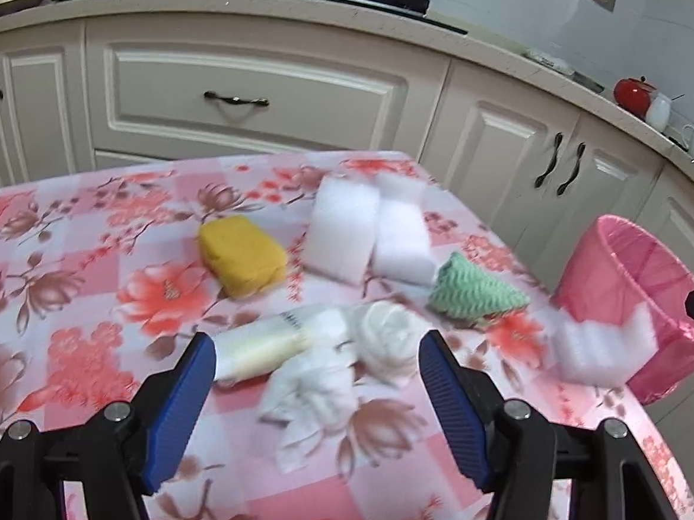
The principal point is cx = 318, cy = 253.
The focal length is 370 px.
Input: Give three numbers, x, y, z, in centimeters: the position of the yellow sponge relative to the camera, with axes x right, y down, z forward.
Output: (-5.4, 0.7, 25.9)
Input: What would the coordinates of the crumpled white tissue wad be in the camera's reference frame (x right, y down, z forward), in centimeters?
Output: (4.4, 5.2, 22.0)
